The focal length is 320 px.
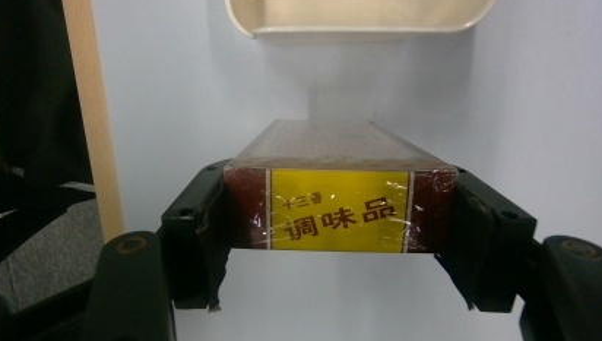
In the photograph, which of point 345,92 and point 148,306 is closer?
point 148,306

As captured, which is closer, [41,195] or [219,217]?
[219,217]

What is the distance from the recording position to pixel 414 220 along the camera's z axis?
0.077 metres

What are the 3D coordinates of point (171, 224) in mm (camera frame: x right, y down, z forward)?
(-27, 11, 66)

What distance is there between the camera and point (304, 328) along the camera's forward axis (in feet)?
1.013

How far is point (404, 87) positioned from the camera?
25.5 cm

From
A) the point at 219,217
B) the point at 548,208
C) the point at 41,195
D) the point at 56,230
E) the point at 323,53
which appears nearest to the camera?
the point at 219,217

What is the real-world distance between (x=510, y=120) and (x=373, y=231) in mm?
250

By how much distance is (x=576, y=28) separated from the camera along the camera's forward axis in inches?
9.64

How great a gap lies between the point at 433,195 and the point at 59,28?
1.121ft

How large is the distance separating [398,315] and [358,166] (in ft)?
0.916

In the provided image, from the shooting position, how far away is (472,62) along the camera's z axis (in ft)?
0.822

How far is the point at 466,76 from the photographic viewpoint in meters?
0.253

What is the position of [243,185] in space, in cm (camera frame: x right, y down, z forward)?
(-1.4, 0.3, 7.6)

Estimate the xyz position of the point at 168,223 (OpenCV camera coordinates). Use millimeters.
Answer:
(-27, 11, 66)

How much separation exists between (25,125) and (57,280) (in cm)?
118.4

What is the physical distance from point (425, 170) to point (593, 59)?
0.282 meters

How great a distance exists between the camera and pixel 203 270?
0.069 m

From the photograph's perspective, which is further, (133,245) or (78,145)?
(78,145)

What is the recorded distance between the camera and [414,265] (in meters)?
0.293

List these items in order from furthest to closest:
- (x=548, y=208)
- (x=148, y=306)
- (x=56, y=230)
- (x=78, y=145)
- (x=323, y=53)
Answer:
(x=56, y=230), (x=78, y=145), (x=548, y=208), (x=323, y=53), (x=148, y=306)

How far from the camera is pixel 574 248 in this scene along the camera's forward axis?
0.063m

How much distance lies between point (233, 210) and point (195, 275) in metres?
0.017
